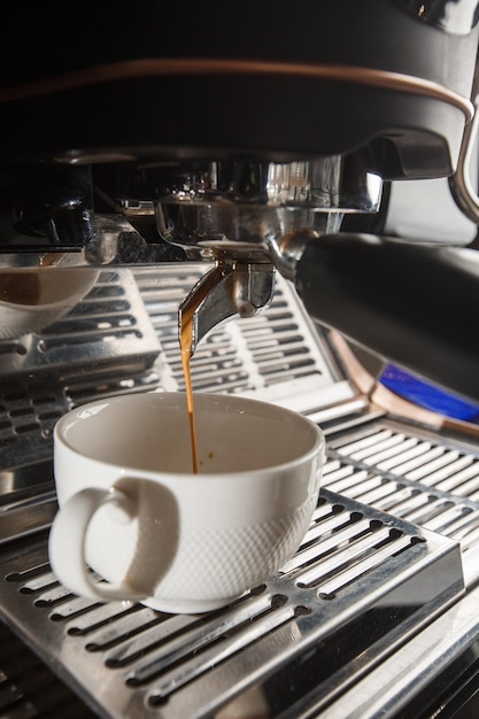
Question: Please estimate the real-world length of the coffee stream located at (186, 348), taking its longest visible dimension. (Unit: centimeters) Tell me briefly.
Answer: My estimate is 7.8 cm.

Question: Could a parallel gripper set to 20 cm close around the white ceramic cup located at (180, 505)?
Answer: Yes

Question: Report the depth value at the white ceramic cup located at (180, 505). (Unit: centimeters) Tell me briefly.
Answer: About 38.2 cm from the camera.

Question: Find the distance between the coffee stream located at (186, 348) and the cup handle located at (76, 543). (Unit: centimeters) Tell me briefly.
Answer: That's roughly 10.3 cm.

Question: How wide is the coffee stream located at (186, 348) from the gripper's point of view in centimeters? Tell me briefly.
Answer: Around 0.4 cm across.

